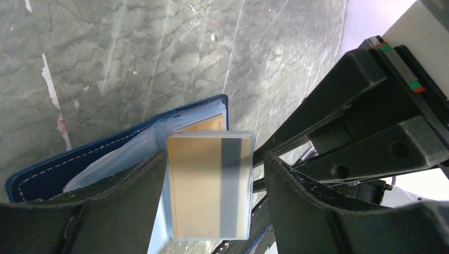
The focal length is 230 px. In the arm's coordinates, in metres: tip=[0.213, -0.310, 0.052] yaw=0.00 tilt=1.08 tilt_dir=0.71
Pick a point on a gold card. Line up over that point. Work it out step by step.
Gold card: pixel (204, 185)
Spot straight below the gripper: (214, 155)
Offset right in the picture ≈ -0.002 m
Offset up in the picture ≈ -0.024 m
Picture right, in the arm's axes = (cos(yaw), sin(yaw)) = (cos(0.00), sin(0.00)) = (1.000, 0.000)
Picture up, in the arm's axes = (-sin(yaw), cos(yaw)) = (0.000, 1.000)
Move = offset right * picture right + offset up * picture up = -0.002 * (1.000, 0.000) + (-0.024) * (0.000, 1.000) = (-0.002, -0.024) m
New position = tip + move = (0.213, -0.310) + (-0.002, -0.024) = (0.211, -0.334) m
Distance to move = sqrt((-0.002)^2 + (-0.024)^2) = 0.024 m
Already lined up (within 0.02 m)? 0.024 >= 0.02, so no
